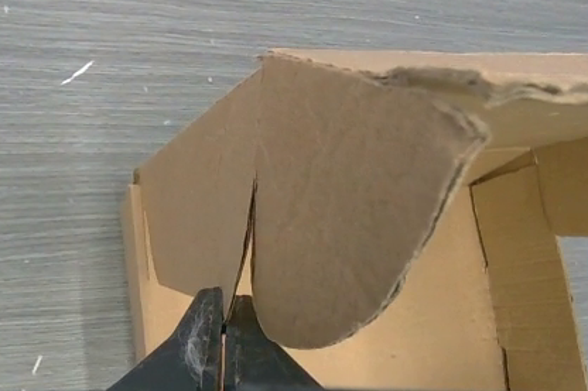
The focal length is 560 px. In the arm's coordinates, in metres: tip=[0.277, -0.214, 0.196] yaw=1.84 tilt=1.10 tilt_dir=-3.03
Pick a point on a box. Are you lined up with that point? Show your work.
Box: pixel (389, 196)
Where the gripper would land, going straight down: (217, 301)
Offset right in the picture ≈ 0.009 m
Offset up in the picture ≈ 0.012 m
Picture right, in the arm's axes = (cos(yaw), sin(yaw)) = (cos(1.84), sin(1.84)) = (-0.266, 0.964)
Picture up, in the arm's axes = (-sin(yaw), cos(yaw)) = (-0.964, -0.266)
Move = offset right · picture right + offset up · picture up = 0.009 · (-0.266, 0.964) + 0.012 · (-0.964, -0.266) = (-0.014, 0.005) m
New position = tip + move = (0.277, -0.214) + (-0.014, 0.005) = (0.263, -0.209) m
Length of the move = √((-0.014)² + 0.005²) = 0.015 m
Lined up (within 0.02 m)? 0.015 < 0.02, so yes
